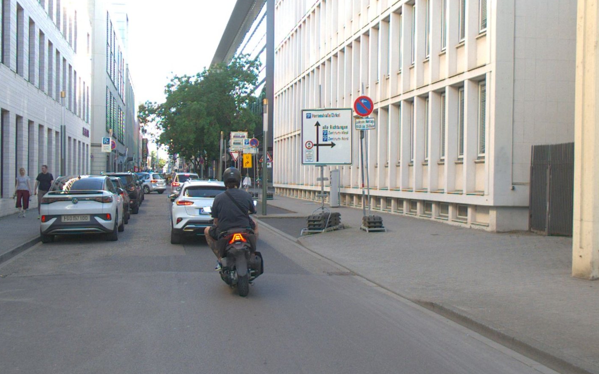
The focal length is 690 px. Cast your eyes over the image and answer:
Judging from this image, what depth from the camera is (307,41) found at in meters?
40.5

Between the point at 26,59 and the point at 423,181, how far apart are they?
16.5m

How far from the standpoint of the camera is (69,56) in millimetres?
39770

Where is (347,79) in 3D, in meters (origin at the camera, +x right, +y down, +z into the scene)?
(2.20, -4.73, 31.69)

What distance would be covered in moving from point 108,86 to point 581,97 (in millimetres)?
62285

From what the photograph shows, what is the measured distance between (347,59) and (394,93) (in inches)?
271

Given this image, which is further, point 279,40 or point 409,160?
point 279,40

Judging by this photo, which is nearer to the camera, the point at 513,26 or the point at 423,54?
the point at 513,26

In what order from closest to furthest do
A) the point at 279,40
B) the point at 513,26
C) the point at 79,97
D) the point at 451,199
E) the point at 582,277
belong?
1. the point at 582,277
2. the point at 513,26
3. the point at 451,199
4. the point at 79,97
5. the point at 279,40

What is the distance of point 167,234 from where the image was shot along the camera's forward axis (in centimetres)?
1888

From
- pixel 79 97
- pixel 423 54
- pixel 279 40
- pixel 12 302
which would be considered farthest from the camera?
pixel 279 40

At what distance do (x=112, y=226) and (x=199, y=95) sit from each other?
5289 cm

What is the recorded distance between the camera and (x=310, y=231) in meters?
19.6

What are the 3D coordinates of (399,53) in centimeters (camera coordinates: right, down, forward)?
(365, -467, 2531)

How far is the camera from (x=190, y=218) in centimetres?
1566

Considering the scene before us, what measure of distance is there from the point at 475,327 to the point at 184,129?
57.8 meters

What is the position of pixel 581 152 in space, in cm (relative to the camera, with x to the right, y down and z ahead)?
(422, -50, 1042)

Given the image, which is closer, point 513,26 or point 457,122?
point 513,26

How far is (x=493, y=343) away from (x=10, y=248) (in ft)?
36.3

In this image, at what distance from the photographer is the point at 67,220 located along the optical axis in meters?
16.0

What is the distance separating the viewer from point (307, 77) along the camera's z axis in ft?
133

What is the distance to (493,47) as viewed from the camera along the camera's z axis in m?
17.5

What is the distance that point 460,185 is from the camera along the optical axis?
20.0 m
